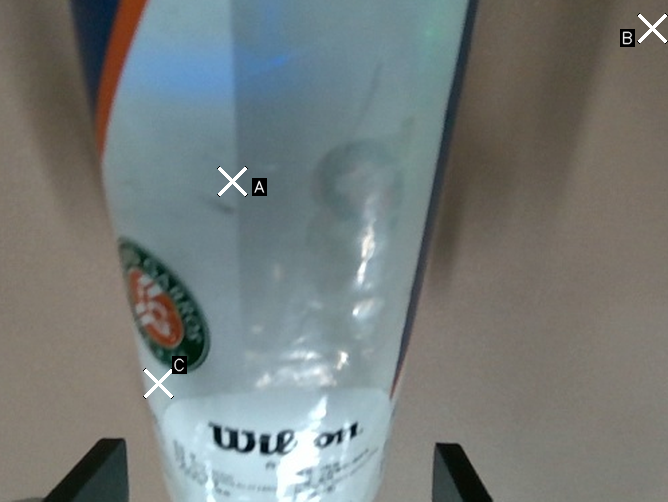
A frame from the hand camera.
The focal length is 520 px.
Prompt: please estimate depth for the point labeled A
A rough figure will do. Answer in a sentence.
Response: It's roughly 8 cm from the lens.

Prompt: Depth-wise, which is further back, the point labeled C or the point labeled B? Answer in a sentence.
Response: It would be the point labeled B.

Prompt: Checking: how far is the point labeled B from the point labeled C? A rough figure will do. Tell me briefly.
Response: Somewhere around 15 cm.

